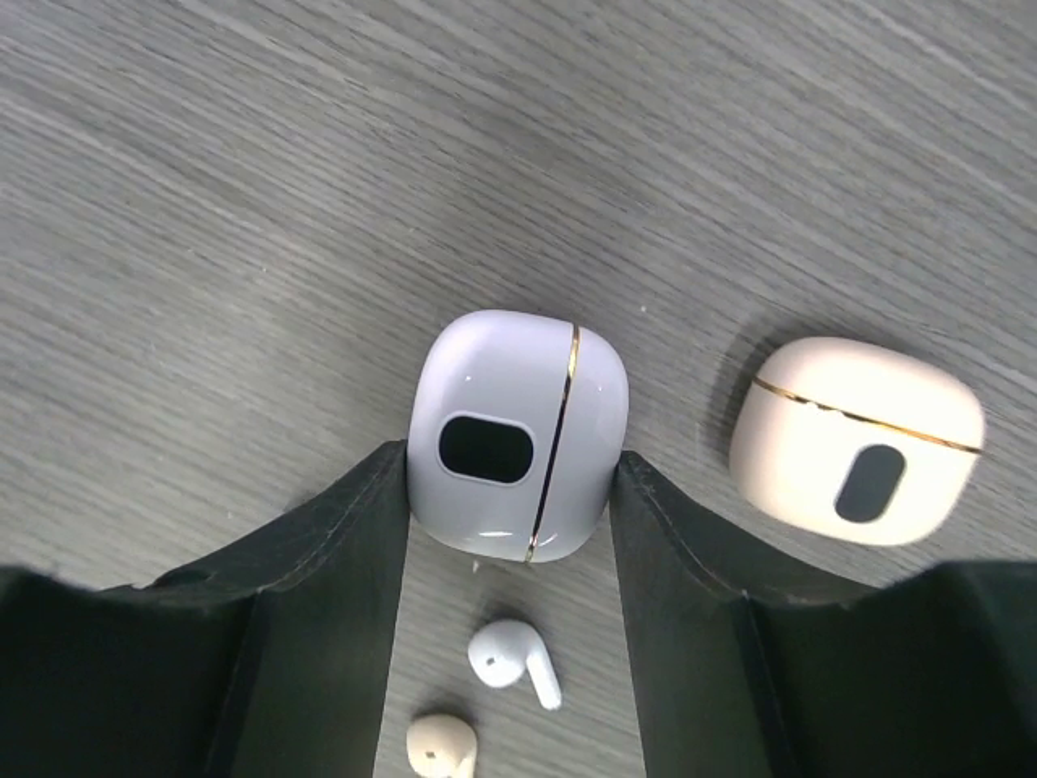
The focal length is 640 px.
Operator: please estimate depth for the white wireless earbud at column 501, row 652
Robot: 16.1 cm
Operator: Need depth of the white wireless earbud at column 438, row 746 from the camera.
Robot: 16.6 cm
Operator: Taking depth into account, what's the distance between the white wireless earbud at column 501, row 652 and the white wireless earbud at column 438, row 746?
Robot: 3.2 cm
